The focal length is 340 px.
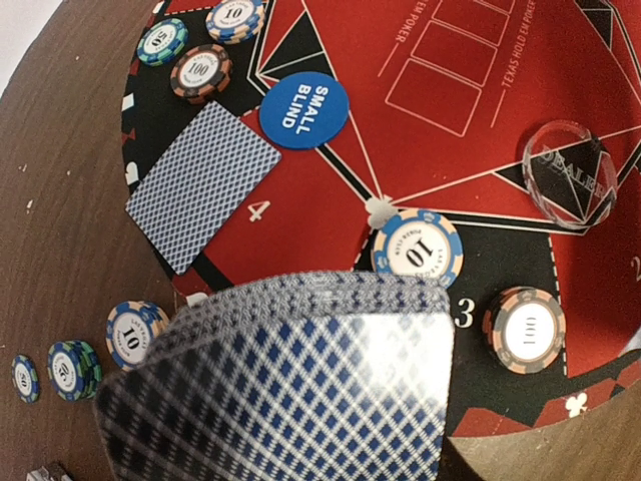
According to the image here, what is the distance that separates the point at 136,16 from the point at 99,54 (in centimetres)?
4.5

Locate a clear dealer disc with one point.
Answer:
(568, 175)

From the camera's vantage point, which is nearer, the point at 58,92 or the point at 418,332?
the point at 418,332

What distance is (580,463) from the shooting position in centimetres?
13.3

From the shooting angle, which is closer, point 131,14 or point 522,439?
point 522,439

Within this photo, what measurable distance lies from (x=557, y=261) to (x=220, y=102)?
0.680 ft

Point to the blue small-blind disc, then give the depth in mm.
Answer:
[303,110], 168 mm

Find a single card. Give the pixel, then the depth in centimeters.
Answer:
(203, 183), 17.5 centimeters

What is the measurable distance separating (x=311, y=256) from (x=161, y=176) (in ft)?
0.334

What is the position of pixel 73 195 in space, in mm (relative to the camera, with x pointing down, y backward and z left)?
(-39, -191, 183)

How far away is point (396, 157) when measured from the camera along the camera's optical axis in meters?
0.163

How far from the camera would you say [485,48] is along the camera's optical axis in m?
0.164

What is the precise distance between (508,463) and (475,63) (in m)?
0.226

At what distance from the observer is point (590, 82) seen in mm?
154

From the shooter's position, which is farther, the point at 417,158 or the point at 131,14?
the point at 131,14

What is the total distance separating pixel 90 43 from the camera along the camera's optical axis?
0.212 meters

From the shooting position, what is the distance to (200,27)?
0.625 feet

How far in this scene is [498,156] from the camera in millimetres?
157

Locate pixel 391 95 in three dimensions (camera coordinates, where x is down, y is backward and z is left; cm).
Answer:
(-8.4, -16.8, -3.3)

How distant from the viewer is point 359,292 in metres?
0.061
